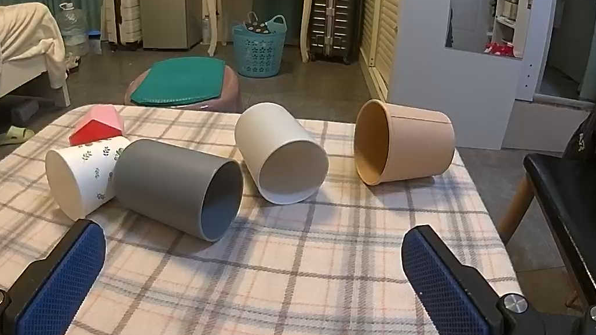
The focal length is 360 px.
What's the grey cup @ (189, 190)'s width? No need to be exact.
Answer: 7 cm
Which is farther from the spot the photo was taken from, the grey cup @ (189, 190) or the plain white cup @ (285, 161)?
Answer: the plain white cup
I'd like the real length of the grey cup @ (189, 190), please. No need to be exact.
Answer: 11 cm
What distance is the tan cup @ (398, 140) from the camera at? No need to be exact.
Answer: 32 cm
